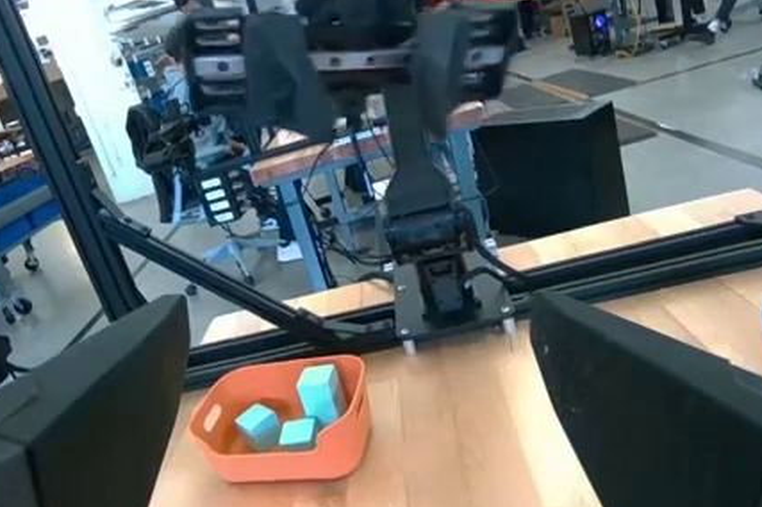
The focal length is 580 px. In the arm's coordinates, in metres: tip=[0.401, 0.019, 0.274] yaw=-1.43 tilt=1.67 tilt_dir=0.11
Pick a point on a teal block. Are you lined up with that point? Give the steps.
Teal block: at (320, 384)
Going straight down, the gripper lands: below the image
Offset right in the image ≈ -0.072 m
Offset up in the image ≈ 0.345 m
Image right, in the arm's axes = (cos(yaw), sin(yaw)) = (cos(-1.43), sin(-1.43)) = (0.140, -0.990)
Image up, in the arm's axes = (-sin(yaw), cos(yaw)) = (0.990, 0.140)
Move = offset right · image right + offset up · image up = -0.072 · (0.140, -0.990) + 0.345 · (0.990, 0.140) = (0.331, 0.120) m
Goal = tip + move = (0.401, 0.019) + (0.331, 0.120) = (0.732, 0.139) m
Distance to move = √(0.331² + 0.120²) = 0.352 m
Lined up (within 0.02 m)? 0.352 ≥ 0.02, so no
